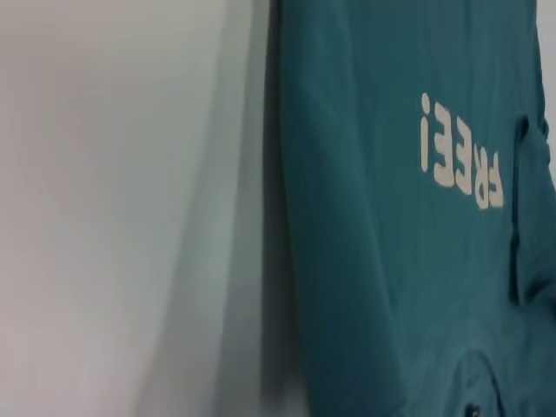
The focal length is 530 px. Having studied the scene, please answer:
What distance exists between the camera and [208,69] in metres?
0.22

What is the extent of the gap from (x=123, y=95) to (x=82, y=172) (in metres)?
0.03

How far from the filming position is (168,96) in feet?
0.67

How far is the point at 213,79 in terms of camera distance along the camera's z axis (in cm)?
22.3

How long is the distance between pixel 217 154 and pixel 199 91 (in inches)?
1.04

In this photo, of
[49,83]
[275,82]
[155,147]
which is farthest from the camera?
[275,82]

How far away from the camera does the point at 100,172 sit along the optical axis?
17.9 centimetres

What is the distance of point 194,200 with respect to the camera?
21.1cm

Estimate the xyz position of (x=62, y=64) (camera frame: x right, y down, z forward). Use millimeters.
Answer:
(-67, -47, 171)

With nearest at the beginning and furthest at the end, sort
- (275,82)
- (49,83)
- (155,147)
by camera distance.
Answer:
(49,83) < (155,147) < (275,82)

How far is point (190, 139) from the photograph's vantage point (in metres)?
0.21

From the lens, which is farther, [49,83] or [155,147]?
[155,147]

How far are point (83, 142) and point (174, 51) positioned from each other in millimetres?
56

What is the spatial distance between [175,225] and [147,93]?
0.05 metres

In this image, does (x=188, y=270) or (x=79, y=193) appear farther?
(x=188, y=270)

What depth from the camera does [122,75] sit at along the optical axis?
18.8cm

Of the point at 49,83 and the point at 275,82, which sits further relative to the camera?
the point at 275,82

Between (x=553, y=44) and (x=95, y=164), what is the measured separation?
756mm

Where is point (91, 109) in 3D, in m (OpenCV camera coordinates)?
(-0.060, -0.034, 0.178)

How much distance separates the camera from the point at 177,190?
205mm

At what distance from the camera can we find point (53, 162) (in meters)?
0.17

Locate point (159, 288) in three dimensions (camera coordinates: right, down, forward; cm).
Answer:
(-4.2, 2.8, 19.6)

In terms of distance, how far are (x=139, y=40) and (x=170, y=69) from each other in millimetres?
16
